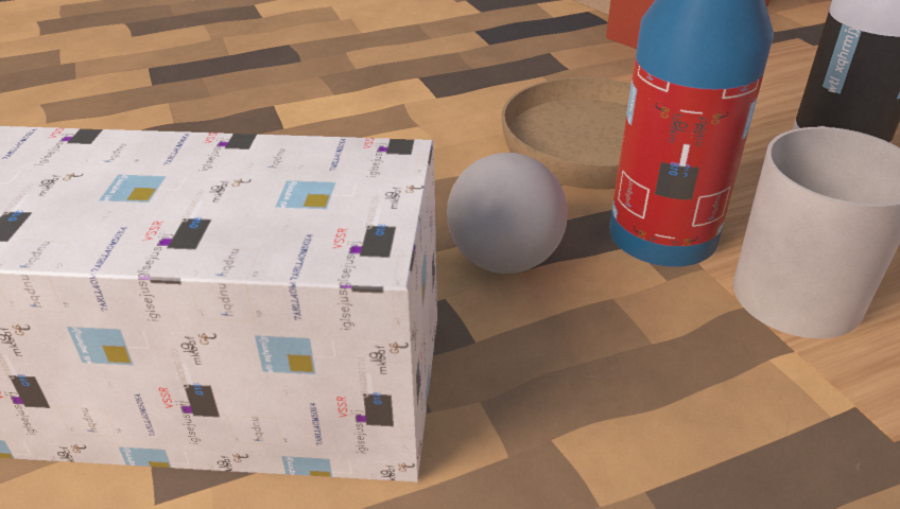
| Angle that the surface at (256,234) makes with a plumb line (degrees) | 90 deg |
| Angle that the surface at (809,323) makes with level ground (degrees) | 88 deg |
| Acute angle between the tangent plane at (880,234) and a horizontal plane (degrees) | 89 deg |
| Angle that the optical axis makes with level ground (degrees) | 38 deg |
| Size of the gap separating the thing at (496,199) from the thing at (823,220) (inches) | 3.7 inches |
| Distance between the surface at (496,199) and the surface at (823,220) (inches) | 6.0 inches |
